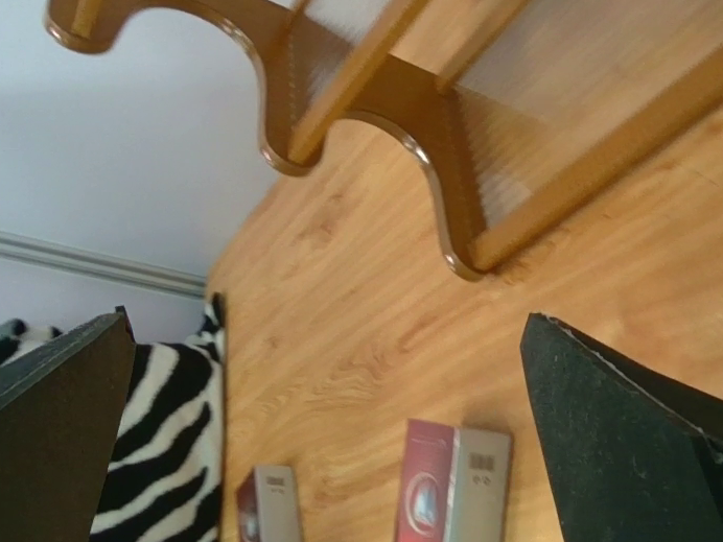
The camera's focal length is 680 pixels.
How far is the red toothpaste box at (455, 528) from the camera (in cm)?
41.8
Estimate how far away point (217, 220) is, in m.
1.010
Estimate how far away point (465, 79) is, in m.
0.534
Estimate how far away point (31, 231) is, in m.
1.024
